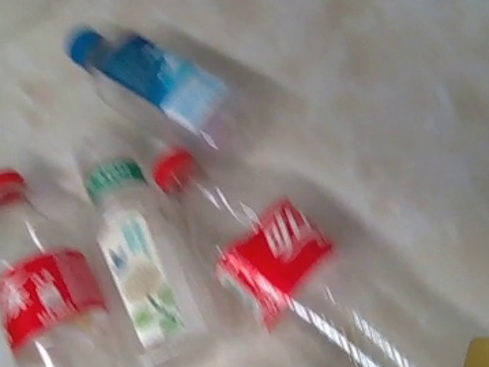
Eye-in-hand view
- The blue-capped bottle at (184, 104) is the target. Which way does the red-and-white label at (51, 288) have to move in the image to reach it, right or left?
- right
- In the image, should the red-and-white label move up or down to reach the blue-capped bottle?
- up
